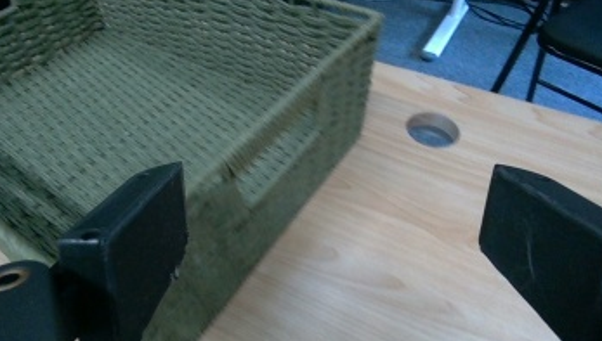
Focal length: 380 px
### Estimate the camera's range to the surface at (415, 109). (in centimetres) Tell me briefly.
Around 38.0 cm.

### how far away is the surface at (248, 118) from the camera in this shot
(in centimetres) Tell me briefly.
Its depth is about 37.3 cm.

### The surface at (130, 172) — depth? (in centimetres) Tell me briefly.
Close to 32.9 cm.

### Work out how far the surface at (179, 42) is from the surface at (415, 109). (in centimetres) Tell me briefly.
roughly 27.1 cm

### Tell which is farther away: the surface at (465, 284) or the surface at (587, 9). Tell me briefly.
The surface at (587, 9) sits farther back.

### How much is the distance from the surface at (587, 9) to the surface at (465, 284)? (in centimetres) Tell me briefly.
Close to 92.2 cm.

